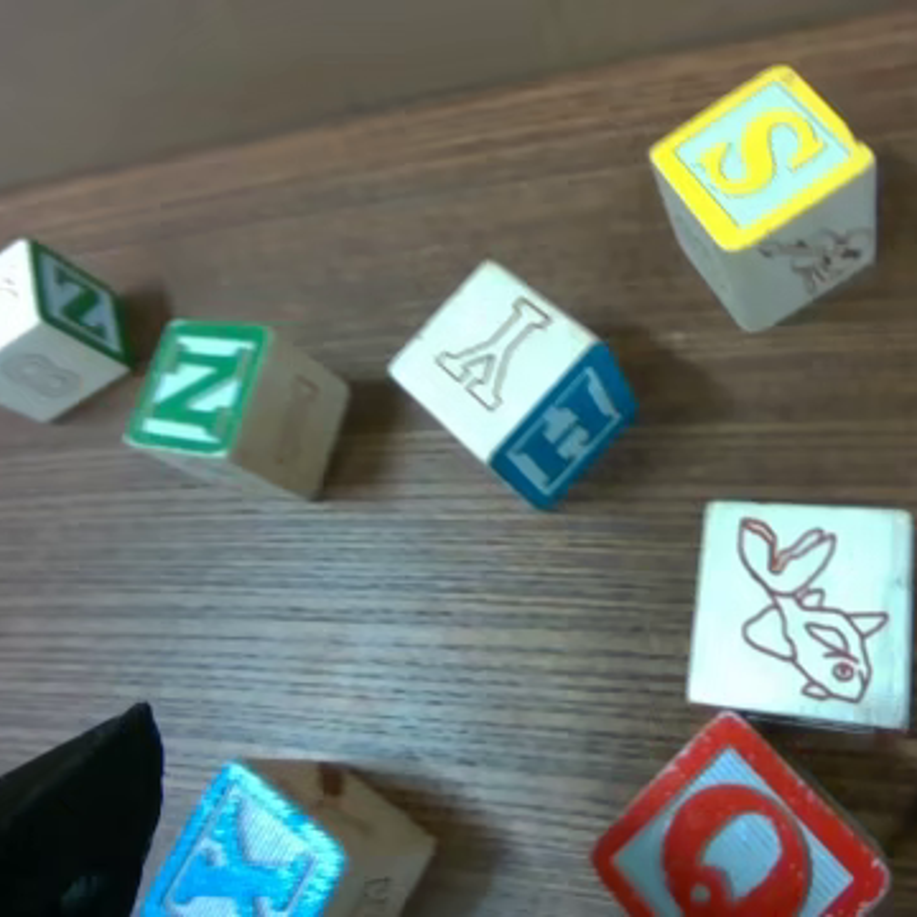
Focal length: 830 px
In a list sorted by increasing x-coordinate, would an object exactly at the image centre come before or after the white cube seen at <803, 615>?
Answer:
before
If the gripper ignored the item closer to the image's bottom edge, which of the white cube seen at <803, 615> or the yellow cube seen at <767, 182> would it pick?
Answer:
the yellow cube
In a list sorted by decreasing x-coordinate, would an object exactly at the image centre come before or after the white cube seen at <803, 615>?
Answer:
after
